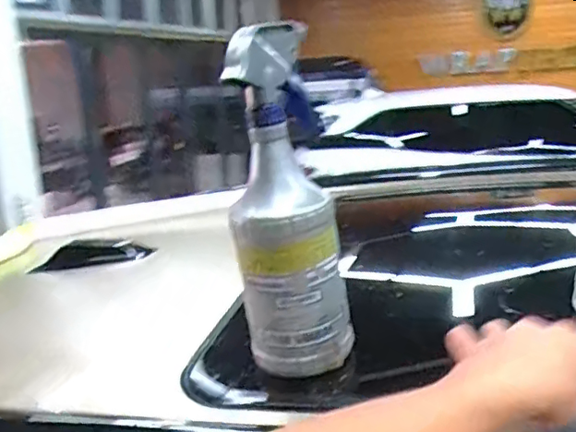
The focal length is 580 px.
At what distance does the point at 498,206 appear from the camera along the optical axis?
1524 millimetres

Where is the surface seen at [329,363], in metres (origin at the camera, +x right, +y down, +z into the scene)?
(0.037, 0.132, 0.522)

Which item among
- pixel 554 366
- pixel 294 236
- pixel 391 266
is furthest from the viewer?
pixel 391 266

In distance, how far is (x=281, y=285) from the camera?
486mm

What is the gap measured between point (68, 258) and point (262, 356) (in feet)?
2.225

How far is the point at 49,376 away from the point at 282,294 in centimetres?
156.9

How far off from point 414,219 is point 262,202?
3.327 ft

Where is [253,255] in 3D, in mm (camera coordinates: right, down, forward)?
(-29, 33, 486)

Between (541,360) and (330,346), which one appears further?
(330,346)

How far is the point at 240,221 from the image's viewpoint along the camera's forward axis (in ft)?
1.600

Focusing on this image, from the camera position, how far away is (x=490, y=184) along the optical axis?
1476 millimetres

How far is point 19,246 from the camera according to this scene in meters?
1.408

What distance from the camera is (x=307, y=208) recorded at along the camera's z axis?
1.591 feet

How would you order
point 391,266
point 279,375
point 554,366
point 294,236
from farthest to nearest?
point 391,266 → point 279,375 → point 294,236 → point 554,366

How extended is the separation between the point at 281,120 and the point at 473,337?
0.752ft

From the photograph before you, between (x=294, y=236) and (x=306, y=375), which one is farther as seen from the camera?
(x=306, y=375)

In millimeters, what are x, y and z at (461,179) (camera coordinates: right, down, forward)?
(433, -91, 1463)

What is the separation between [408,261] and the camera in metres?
1.447

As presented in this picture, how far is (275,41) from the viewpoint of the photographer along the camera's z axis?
483 millimetres

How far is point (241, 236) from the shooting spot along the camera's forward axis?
0.489 m

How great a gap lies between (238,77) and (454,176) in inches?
43.87

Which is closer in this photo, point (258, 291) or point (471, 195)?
point (258, 291)

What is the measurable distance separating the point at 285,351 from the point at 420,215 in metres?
1.004
